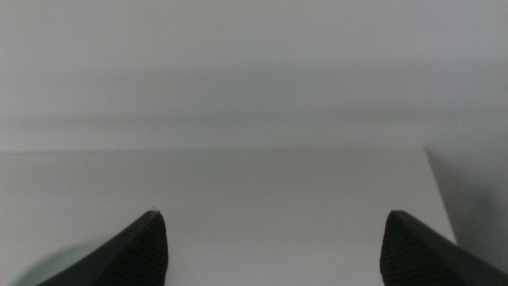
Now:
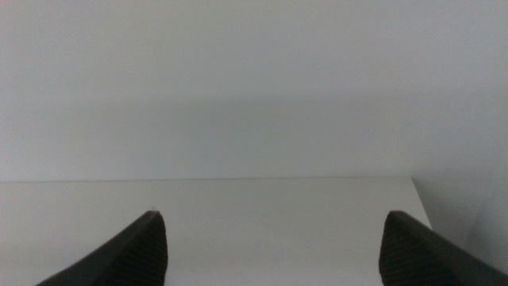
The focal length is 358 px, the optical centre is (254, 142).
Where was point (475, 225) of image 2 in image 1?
[487, 192]
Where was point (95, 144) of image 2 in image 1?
[92, 117]
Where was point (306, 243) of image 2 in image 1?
[314, 219]
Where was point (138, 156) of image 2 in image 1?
[138, 129]
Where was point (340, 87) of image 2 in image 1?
[353, 54]
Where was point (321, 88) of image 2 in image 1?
[332, 55]
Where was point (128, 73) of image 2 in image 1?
[120, 42]
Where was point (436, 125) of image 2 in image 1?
[454, 92]
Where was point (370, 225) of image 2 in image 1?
[380, 199]
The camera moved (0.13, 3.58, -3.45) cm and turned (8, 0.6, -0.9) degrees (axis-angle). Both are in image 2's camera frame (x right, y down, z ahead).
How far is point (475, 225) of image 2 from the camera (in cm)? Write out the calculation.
In image 1: (487, 192)
Lens distortion: small
Corrected for the turn = (487, 192) rotated by (-8, -0.6, 0.9) degrees = (487, 248)
Parallax in y = 248 − 225 = 23 px
Pixels from centre = 248 − 142 = 106 px
Depth = (focal length × move down − pixels from centre × move ahead) / parallax = (358 × 3.58 − 106 × (-3.45)) / 23 = (1281.64 − (-365.7)) / 23 = 1647.34 / 23 = 71.6 cm
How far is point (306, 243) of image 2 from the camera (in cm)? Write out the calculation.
In image 1: (314, 219)
Lens distortion: small
Corrected for the turn = (314, 219) rotated by (-8, -0.6, 0.9) degrees = (311, 274)
Parallax in y = 274 − 243 = 31 px
Pixels from centre = 274 − 142 = 132 px
Depth = (focal length × move down − pixels from centre × move ahead) / parallax = (358 × 3.58 − 132 × (-3.45)) / 31 = (1281.64 − (-455.4)) / 31 = 1737.04 / 31 = 56.0 cm
